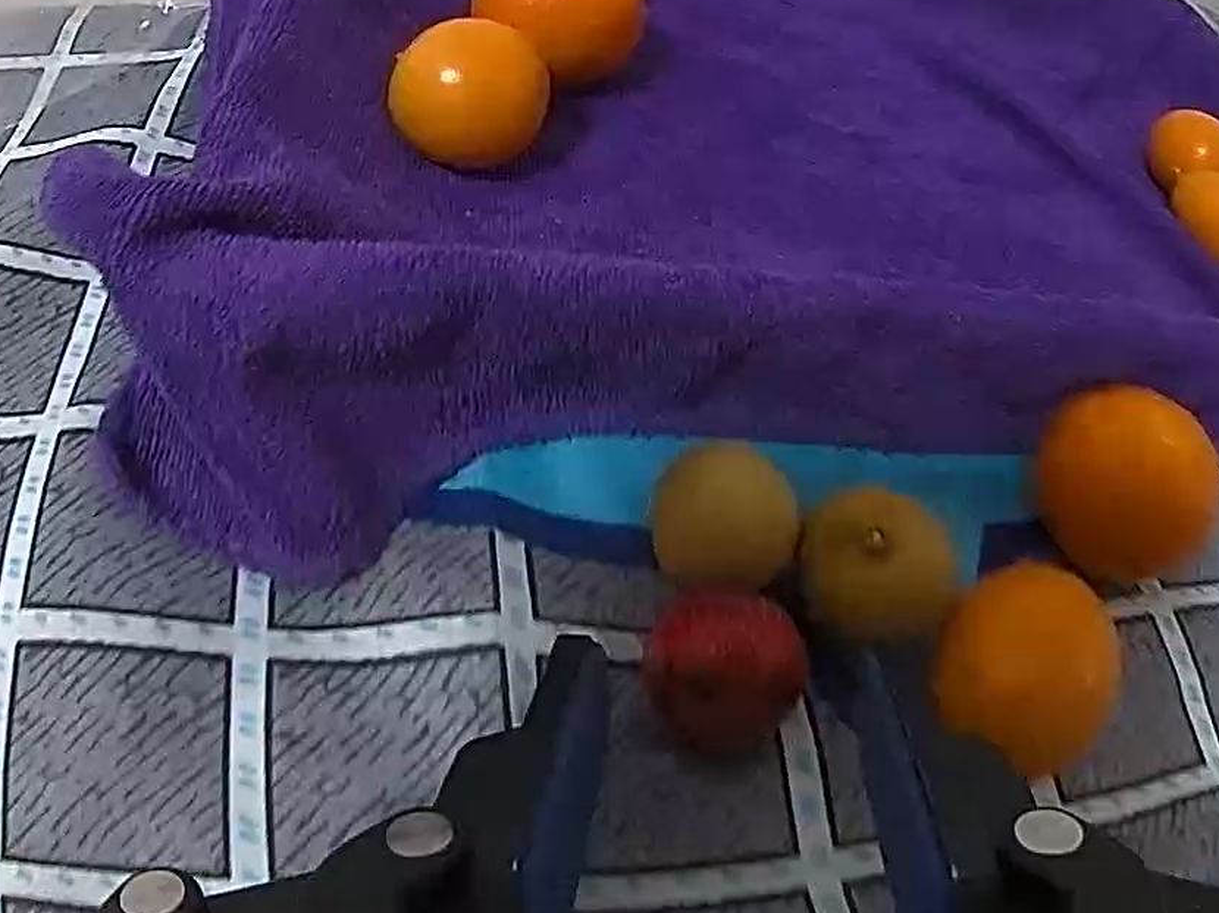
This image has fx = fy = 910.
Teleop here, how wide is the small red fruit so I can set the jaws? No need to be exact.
24 millimetres.
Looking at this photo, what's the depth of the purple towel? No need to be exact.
216 millimetres.
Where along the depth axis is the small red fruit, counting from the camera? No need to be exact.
122 millimetres.
